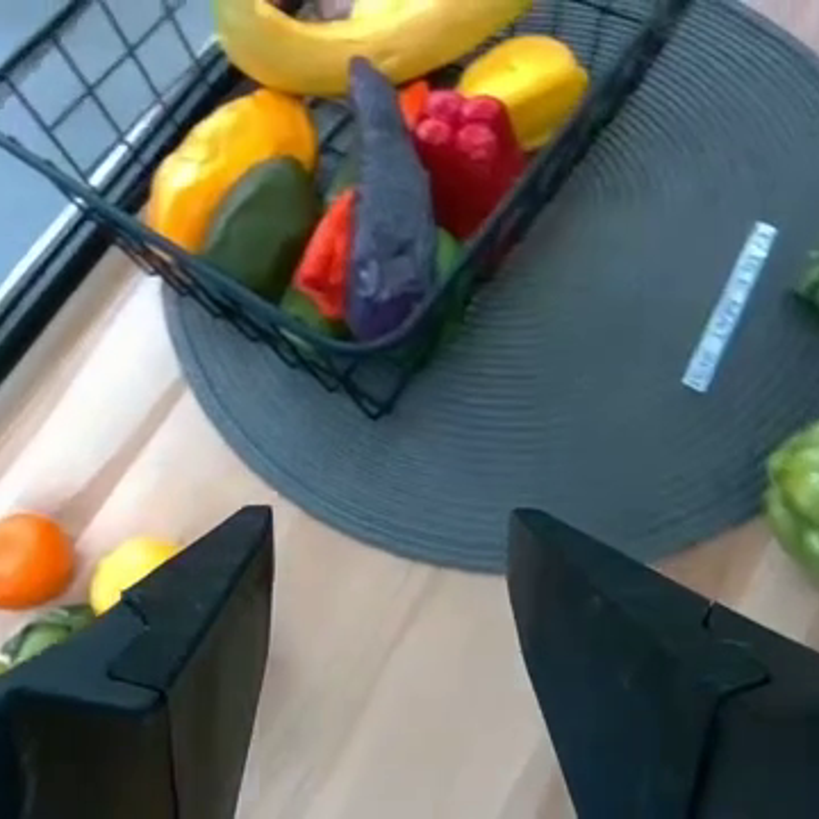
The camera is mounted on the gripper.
Suppose the wrist-camera picture is spun 180 degrees. Of the yellow-orange pepper at pixel (258, 128) or the lemon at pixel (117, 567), which ends up closer to the image's top? the lemon
From the camera's view, which of the two is not the rightmost: the banana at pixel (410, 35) or the lemon? the lemon
After rotating the image a quarter turn to the left, would the lemon sit above or below the yellow-orange pepper at pixel (258, 128)? below
Suppose the banana is to be moved into the orange fruit at pixel (26, 547)'s column of the photo. Is the needed shift toward the left? yes
